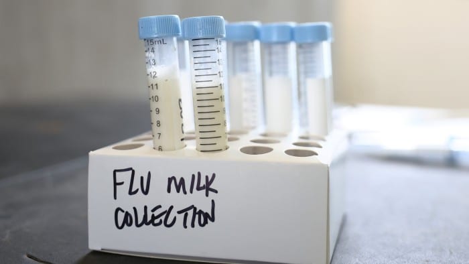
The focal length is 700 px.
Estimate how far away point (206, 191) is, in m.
0.354
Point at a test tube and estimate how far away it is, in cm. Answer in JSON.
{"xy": [163, 80], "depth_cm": 37.0}
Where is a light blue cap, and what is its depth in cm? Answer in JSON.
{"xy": [203, 27], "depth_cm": 35.8}
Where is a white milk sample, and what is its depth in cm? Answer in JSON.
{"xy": [165, 108], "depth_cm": 37.2}
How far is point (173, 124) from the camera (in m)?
0.376
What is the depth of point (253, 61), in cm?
44.7
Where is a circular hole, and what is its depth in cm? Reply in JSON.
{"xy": [255, 150], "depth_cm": 38.7}
